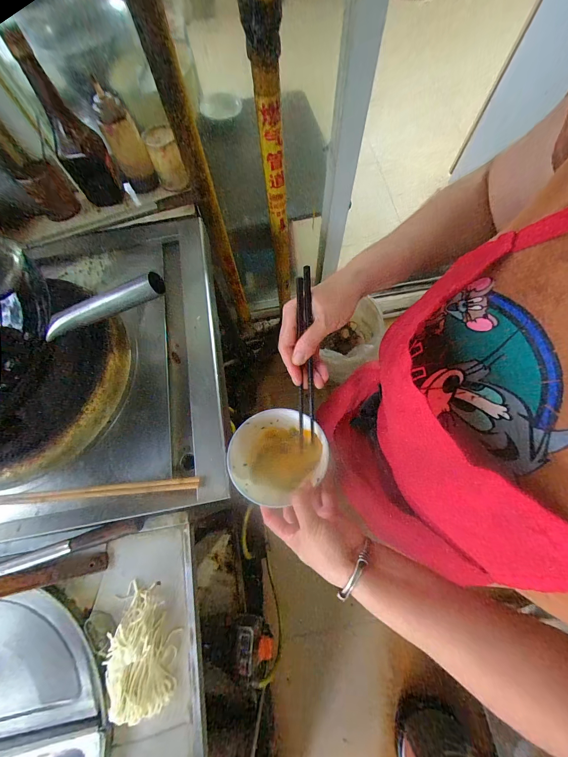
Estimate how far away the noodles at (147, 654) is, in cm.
43.3
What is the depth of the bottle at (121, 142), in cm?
60.3
